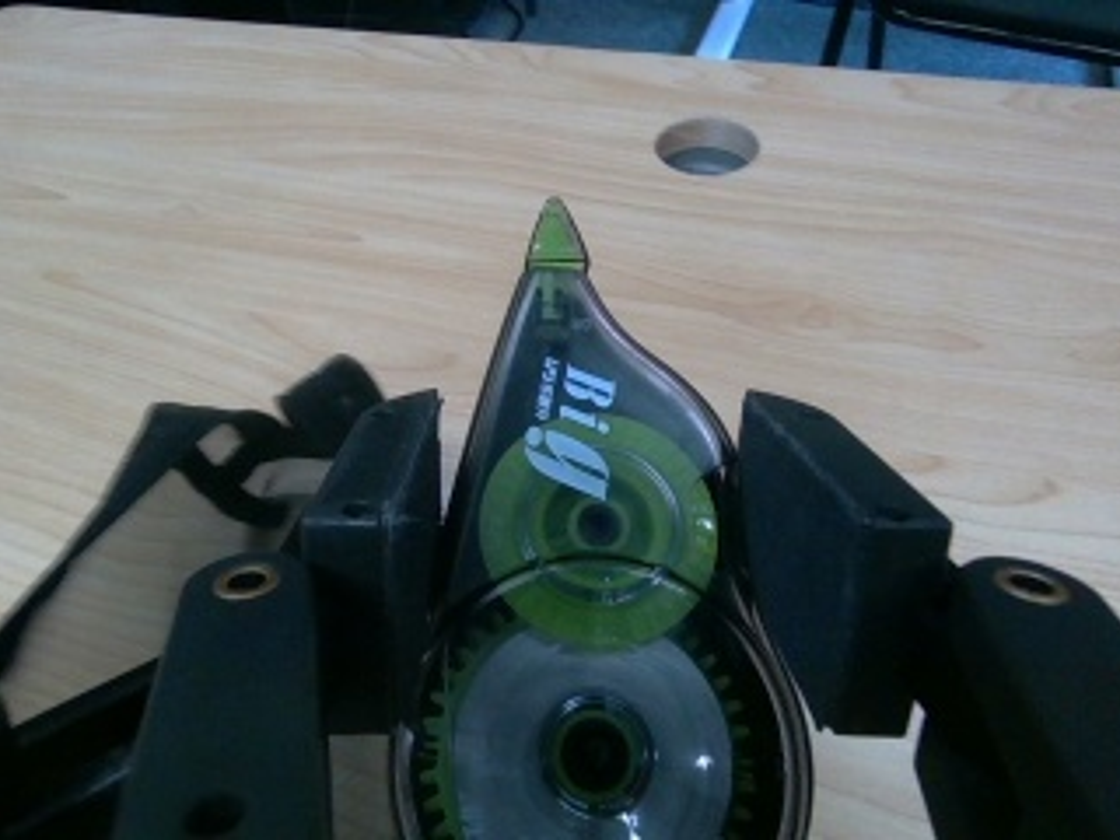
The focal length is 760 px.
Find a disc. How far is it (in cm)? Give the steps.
Location: (642, 526)
Edges: (481, 532), (715, 532)
Size in pixels = 715 - 481 = 234 px
Real size ≈ 2.7 cm
Depth = focal length × real size / size in pixels = 760 × 2.7 / 234 = 8.8 cm
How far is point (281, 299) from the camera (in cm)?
33.4
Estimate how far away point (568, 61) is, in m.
0.435
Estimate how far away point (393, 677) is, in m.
0.074
